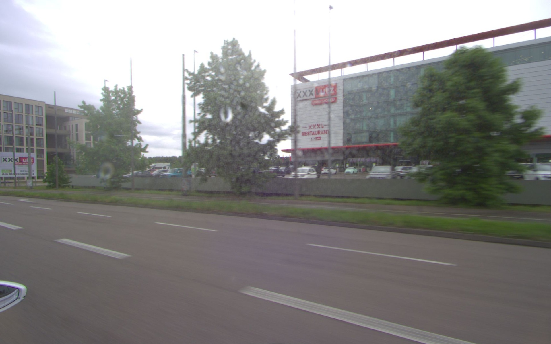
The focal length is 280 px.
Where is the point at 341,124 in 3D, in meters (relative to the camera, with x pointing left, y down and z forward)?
(-17.51, -13.54, 74.83)

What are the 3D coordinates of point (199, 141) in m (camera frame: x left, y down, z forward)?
(4.74, -2.11, 17.47)

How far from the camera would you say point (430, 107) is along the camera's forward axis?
12.1 metres

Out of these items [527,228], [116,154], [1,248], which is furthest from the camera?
[116,154]

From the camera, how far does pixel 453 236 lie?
24.3 feet

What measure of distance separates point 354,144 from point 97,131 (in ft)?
196

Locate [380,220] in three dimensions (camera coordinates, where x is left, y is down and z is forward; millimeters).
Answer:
(-3313, 1306, 8943)

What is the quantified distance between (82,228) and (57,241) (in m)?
1.96

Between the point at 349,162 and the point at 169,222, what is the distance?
67724mm

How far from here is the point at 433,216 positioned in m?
9.43

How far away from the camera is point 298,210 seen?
1076 centimetres

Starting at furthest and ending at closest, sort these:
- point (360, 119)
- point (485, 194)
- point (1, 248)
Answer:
point (360, 119)
point (485, 194)
point (1, 248)

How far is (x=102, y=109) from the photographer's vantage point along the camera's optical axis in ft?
84.3

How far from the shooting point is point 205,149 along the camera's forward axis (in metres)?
17.6

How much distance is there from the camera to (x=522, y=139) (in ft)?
36.8

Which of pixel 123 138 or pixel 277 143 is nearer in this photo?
pixel 277 143

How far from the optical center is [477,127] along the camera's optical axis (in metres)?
10.9

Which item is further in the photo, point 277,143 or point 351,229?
point 277,143

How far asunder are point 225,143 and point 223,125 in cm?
155

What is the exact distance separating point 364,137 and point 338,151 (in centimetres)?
749

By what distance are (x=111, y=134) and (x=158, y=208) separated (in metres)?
16.6

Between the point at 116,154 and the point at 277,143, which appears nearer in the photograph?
the point at 277,143

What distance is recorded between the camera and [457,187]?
12.0 meters
